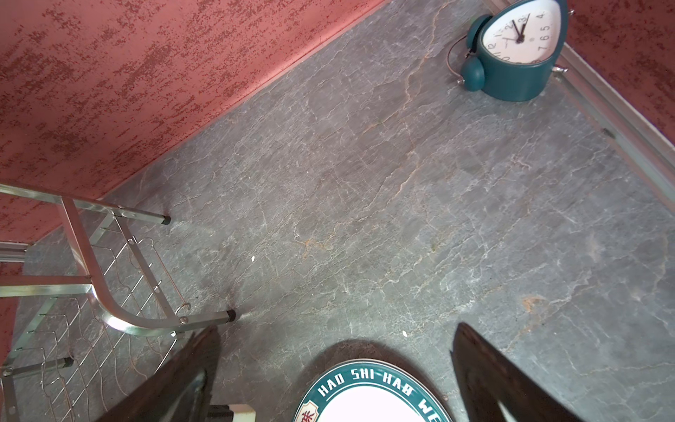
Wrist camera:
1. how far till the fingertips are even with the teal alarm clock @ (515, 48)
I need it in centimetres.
22.5 cm
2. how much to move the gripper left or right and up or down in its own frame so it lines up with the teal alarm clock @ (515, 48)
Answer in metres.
0.192 m right, 0.113 m up
